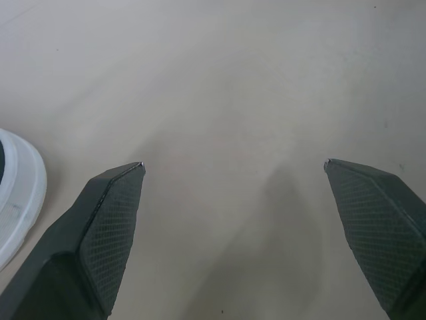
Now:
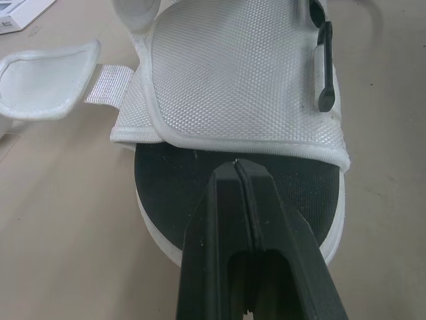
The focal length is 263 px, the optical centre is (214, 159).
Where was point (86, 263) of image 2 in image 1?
[143, 59]
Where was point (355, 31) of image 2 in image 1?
out of view
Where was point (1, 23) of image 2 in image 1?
out of view
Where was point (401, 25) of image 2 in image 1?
out of view
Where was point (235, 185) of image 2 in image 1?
on the gripper
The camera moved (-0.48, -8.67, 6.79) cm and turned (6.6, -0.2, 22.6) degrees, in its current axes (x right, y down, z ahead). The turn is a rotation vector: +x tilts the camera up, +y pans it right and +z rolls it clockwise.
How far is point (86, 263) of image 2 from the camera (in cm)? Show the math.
In image 1: (143, 59)
Lens distortion: small
With the camera's turn undone = (143, 59) rotated by (-6.6, 0.2, -22.6) degrees = (120, 125)
Shift in y = 125 − 263 = -138 px
Pixels from centre = 125 − 159 = -34 px
Depth = (focal length × move down − pixels from centre × move ahead) ÷ shift = (263 × (-8.67) − (-34) × 6.79) ÷ (-138) = (-2280.21 − (-230.86)) ÷ (-138) = -2049.35 ÷ (-138) = 14.9 cm
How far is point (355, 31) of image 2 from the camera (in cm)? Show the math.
In image 1: out of view, so can't triangulate
Depth ≈ 20.0 cm
